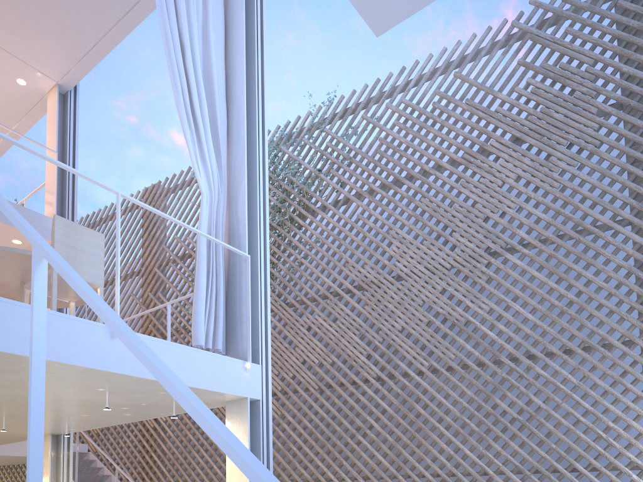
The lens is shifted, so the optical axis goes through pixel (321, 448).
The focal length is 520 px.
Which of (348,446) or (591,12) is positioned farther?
(348,446)

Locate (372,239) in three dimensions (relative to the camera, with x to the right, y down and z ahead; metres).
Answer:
(0.40, -1.66, 4.10)

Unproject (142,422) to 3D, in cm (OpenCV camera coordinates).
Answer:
(-187, -27, 542)

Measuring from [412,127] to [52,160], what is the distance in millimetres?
3274

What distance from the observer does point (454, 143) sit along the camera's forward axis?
3.79m

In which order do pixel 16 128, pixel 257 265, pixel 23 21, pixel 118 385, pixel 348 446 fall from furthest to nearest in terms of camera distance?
pixel 348 446 > pixel 16 128 > pixel 23 21 > pixel 257 265 > pixel 118 385

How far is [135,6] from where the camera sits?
10.2 ft

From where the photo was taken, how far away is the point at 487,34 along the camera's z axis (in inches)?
149

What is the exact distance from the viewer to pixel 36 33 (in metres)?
3.27

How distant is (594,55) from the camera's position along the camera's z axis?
3344 millimetres

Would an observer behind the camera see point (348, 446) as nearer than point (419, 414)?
No

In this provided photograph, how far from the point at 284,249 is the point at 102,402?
9.19 feet

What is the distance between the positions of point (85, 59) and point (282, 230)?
1792 millimetres

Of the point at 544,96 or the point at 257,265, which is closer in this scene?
the point at 257,265

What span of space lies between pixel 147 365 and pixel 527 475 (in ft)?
10.8

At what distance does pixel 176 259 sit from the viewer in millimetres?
5218

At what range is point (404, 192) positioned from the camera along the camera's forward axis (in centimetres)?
398

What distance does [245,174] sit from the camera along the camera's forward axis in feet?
7.99

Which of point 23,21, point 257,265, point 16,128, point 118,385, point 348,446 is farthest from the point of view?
point 348,446

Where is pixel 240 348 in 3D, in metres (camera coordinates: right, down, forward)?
(-0.37, -0.46, 2.39)

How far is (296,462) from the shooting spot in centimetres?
433

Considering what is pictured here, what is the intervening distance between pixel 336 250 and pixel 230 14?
6.11 feet

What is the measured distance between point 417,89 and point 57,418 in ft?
12.0
